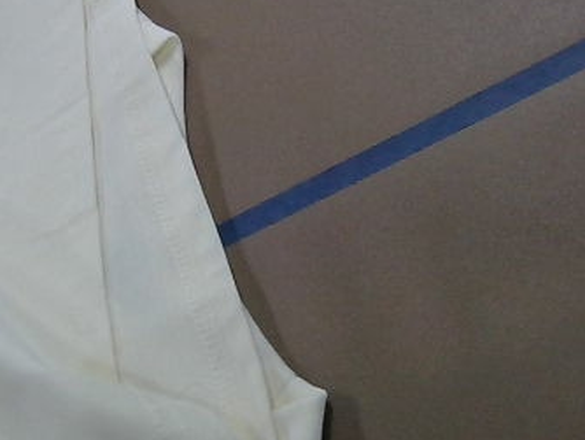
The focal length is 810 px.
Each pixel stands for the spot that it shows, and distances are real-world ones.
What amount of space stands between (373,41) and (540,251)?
104mm

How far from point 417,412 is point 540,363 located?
0.042 metres

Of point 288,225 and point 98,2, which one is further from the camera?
point 98,2

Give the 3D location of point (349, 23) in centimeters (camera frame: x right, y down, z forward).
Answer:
(2.2, -7.6, 31.4)

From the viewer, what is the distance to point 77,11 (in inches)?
15.04

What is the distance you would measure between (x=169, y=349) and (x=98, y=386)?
0.091 ft

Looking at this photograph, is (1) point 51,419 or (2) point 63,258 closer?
(1) point 51,419

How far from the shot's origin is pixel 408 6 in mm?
305

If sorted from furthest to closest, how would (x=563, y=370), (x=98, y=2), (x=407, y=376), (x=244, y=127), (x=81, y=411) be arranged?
(x=98, y=2)
(x=244, y=127)
(x=81, y=411)
(x=407, y=376)
(x=563, y=370)

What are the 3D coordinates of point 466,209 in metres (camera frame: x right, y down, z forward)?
(0.059, -0.004, 0.273)

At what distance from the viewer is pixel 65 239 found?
1.118ft

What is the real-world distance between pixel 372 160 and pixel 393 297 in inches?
2.02

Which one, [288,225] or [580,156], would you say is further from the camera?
[288,225]

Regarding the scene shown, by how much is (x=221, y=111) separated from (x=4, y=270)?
0.387 feet

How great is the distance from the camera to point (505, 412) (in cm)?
25.0

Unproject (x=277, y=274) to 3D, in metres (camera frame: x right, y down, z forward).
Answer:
(-0.005, 0.020, 0.298)

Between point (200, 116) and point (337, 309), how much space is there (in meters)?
0.104

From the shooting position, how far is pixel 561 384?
0.245 meters

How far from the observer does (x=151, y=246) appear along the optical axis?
1.046 feet

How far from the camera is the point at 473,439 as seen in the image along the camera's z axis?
0.252 m

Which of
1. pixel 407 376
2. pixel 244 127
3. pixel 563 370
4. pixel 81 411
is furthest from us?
pixel 244 127

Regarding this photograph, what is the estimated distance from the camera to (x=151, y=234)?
321 mm

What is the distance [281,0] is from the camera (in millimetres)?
332
